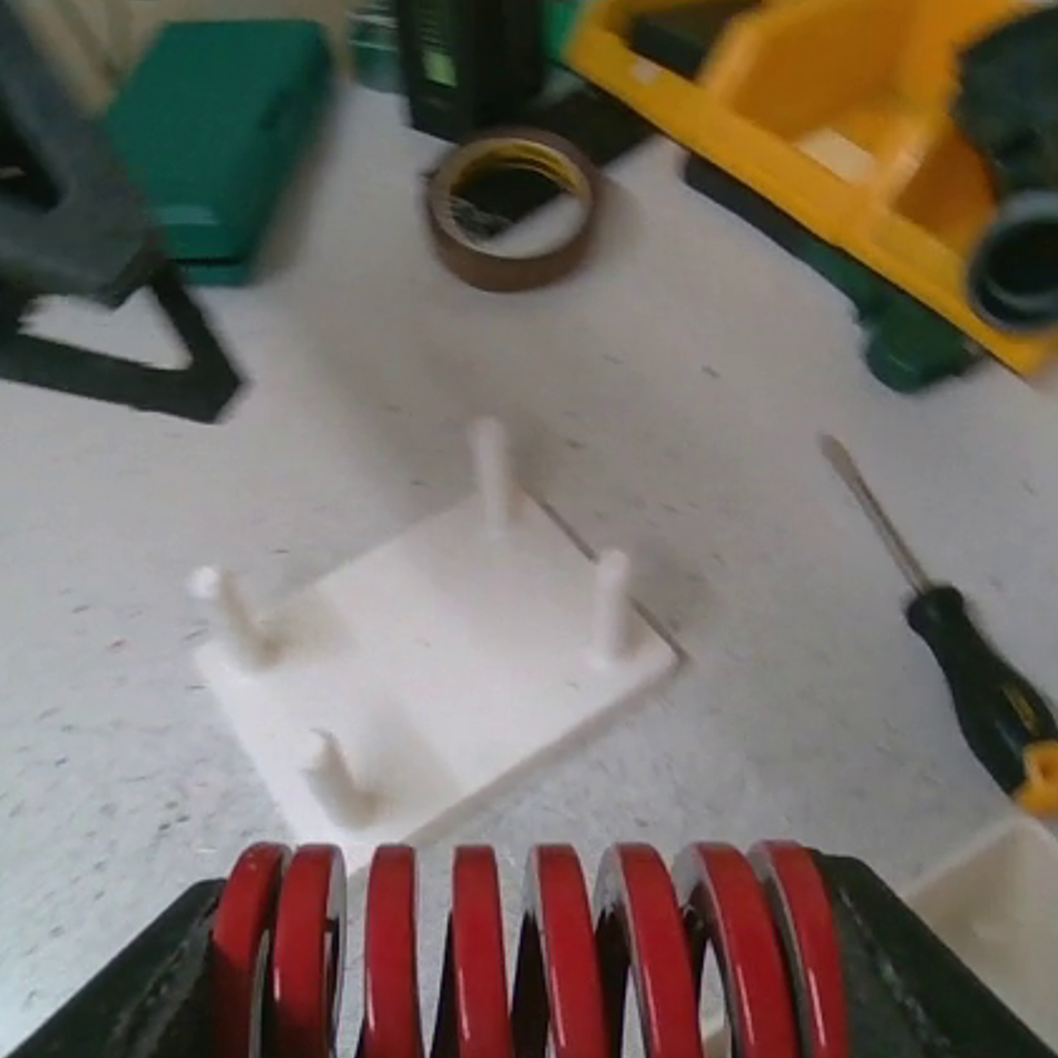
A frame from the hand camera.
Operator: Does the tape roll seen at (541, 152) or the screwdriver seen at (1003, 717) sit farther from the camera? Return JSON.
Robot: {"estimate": "tape roll"}
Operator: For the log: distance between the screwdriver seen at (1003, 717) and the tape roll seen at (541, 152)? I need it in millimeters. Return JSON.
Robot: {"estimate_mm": 385}
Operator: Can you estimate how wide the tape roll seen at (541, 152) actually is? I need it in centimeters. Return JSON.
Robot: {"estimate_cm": 9}
